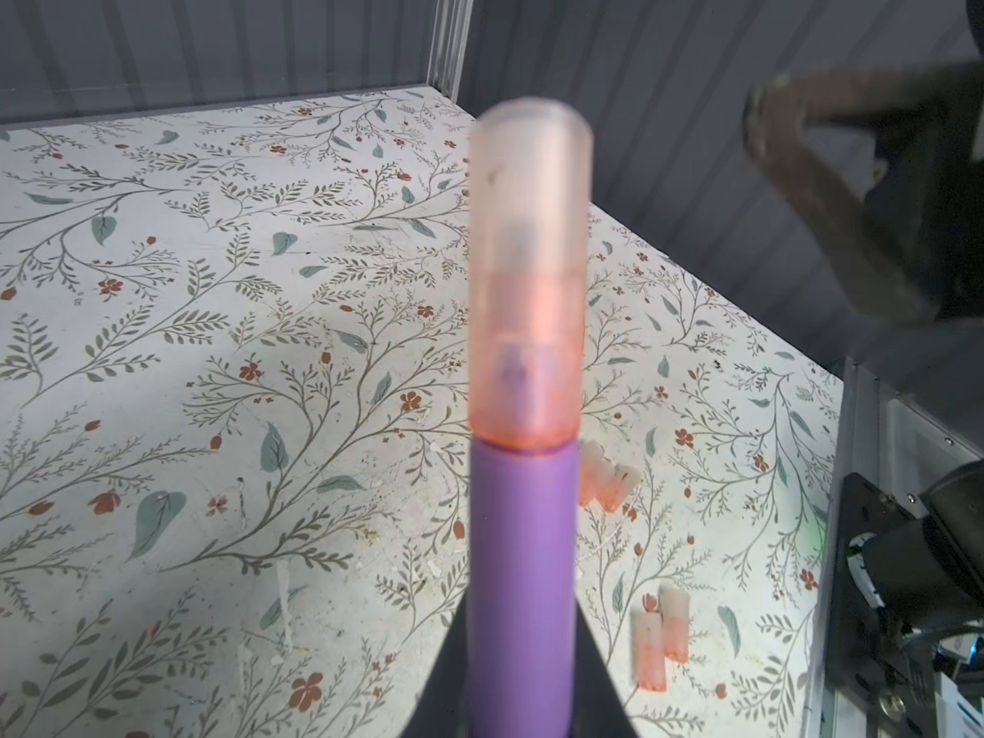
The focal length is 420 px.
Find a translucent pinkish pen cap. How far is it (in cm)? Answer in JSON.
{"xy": [533, 136], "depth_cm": 4.6}
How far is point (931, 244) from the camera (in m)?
0.115
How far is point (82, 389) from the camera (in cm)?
24.1
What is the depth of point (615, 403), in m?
0.365
